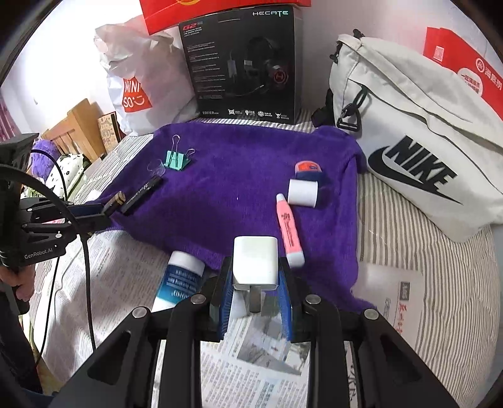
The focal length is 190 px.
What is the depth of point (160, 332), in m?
0.061
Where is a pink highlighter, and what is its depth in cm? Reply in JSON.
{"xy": [285, 216], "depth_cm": 19.8}
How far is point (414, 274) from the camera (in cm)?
14.9
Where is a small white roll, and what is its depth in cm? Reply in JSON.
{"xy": [302, 193], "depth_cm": 20.0}
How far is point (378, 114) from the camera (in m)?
0.174
